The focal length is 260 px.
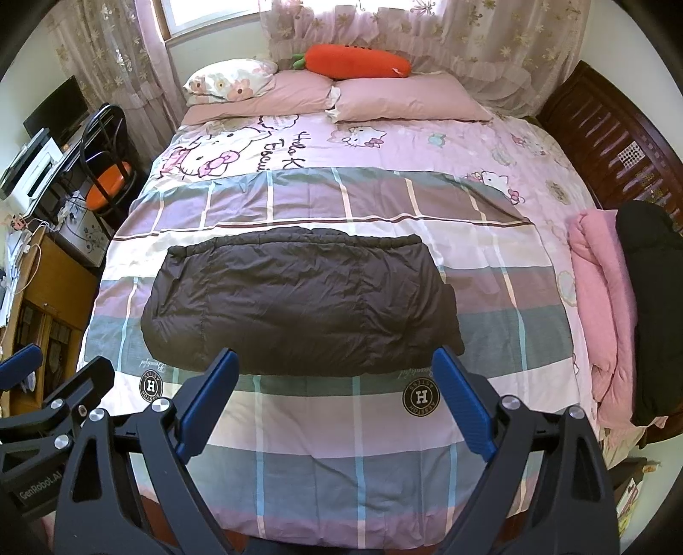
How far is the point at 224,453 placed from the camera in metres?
0.436

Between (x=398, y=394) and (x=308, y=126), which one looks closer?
(x=398, y=394)

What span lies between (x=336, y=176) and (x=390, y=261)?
386 mm

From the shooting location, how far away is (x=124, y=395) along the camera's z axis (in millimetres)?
471

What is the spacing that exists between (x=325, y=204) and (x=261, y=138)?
0.421 m

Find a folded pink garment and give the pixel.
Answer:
(598,308)

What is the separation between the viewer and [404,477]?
40.8cm

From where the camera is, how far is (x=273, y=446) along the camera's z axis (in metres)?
0.449

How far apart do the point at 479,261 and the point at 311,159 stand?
583 millimetres

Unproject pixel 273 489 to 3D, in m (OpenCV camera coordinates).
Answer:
(-0.124, 0.422, 0.405)

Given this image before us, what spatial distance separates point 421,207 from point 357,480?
0.680 meters

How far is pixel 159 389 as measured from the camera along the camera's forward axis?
19.18 inches

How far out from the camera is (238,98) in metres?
0.832

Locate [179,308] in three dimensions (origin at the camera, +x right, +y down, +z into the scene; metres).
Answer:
(-0.301, 0.051, 0.451)

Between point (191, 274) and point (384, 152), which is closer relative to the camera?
point (191, 274)

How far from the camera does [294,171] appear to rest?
0.746 meters

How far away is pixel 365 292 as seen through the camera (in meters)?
0.451
